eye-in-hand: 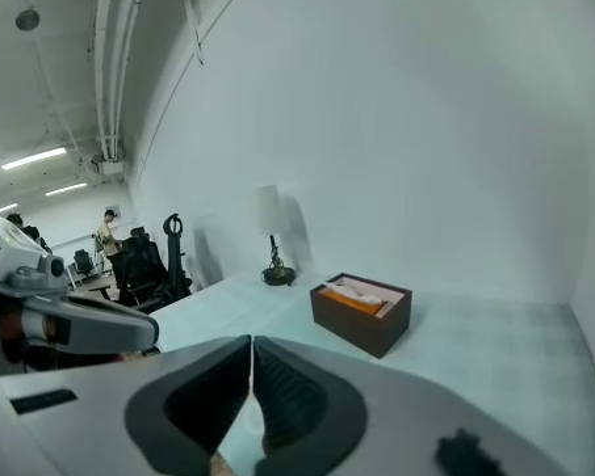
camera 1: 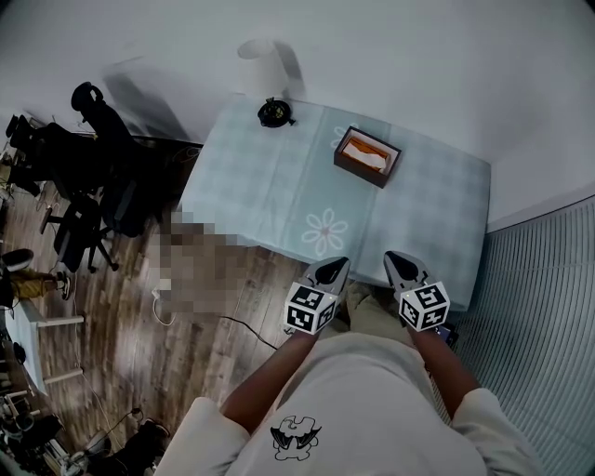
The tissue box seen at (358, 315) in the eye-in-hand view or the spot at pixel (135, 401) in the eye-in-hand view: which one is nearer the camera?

spot at pixel (135, 401) in the eye-in-hand view

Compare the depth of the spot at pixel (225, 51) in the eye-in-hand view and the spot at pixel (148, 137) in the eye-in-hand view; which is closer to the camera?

spot at pixel (225, 51) in the eye-in-hand view

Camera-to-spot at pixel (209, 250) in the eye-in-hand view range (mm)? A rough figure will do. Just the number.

1472

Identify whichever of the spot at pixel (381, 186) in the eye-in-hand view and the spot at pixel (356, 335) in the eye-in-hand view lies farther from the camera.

spot at pixel (381, 186) in the eye-in-hand view

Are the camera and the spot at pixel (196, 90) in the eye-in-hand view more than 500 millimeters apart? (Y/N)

Y

